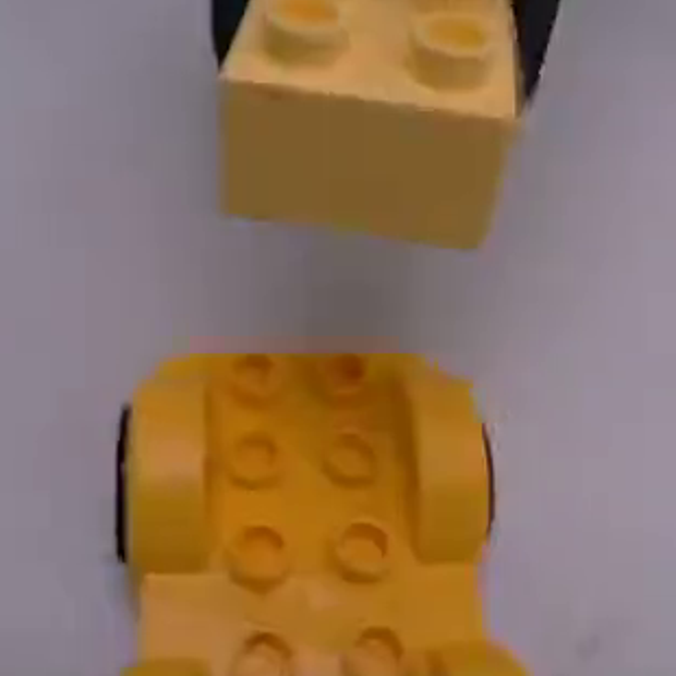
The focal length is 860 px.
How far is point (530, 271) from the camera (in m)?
0.20
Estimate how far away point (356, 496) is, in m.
0.14
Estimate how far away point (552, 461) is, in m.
0.17
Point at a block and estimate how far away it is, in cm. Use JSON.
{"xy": [369, 88], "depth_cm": 8.8}
